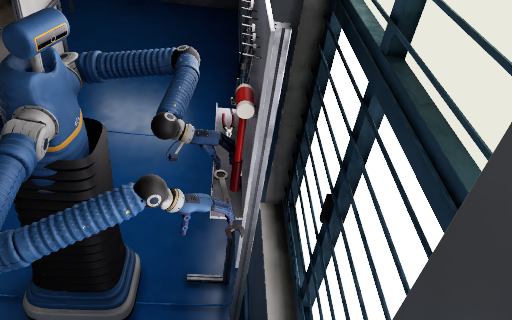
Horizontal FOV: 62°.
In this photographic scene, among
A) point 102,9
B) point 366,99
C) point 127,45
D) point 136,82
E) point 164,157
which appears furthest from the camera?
point 102,9

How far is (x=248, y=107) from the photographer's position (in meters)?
1.092

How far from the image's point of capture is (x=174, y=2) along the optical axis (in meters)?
6.034

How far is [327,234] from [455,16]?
0.710 meters

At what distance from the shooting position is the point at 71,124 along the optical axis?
1639 millimetres

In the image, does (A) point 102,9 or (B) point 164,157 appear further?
(A) point 102,9

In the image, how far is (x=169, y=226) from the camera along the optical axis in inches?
112.40

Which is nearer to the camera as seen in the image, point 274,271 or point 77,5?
point 274,271

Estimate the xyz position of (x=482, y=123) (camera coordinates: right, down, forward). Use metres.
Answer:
(0.344, -0.055, 0.644)

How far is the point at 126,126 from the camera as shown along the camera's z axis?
365.6 cm

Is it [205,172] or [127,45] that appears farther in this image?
[127,45]

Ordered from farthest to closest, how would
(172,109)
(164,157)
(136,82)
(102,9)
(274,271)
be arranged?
(102,9)
(136,82)
(164,157)
(274,271)
(172,109)

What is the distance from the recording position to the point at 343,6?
1198mm

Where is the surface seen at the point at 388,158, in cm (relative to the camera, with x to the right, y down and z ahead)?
(25.8, -0.3, 82.7)

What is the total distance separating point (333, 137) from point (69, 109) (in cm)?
103.0

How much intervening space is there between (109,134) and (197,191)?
98.9cm

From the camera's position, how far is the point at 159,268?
2.589 metres

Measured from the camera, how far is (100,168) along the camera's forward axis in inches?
70.18

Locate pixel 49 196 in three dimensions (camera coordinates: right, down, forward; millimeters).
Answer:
(-835, 148, 1716)

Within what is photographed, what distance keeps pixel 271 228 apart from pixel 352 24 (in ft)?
3.321

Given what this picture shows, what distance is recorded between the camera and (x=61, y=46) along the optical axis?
3.704 meters

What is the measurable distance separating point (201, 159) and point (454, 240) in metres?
3.054

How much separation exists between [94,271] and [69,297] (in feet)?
0.729
